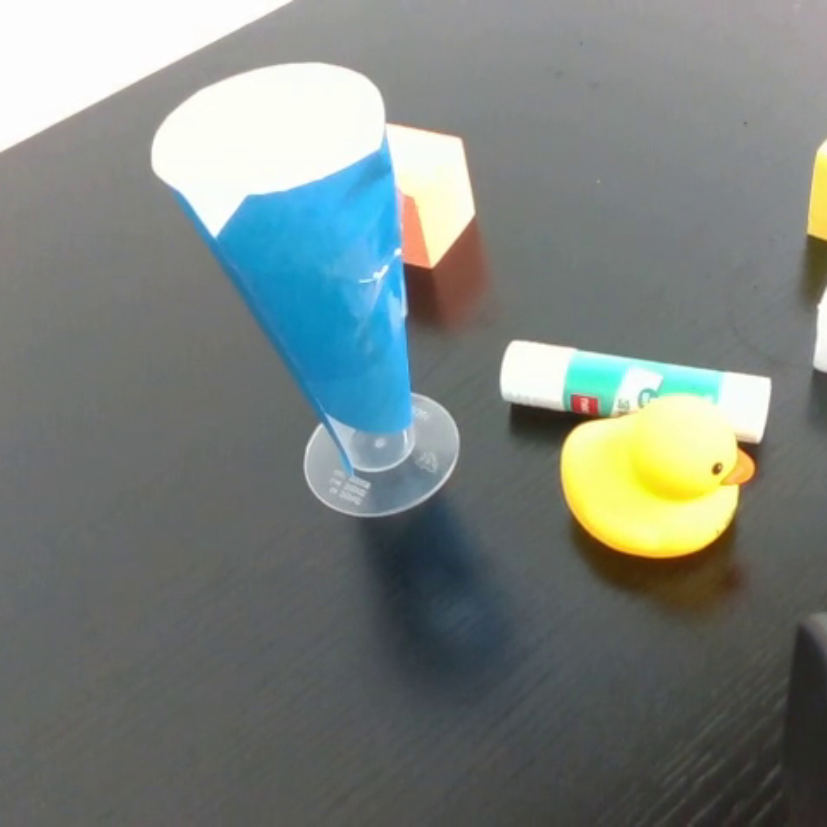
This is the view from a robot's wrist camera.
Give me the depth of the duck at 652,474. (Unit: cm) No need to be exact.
About 29 cm.
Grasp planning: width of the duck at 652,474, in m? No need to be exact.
About 0.05 m.
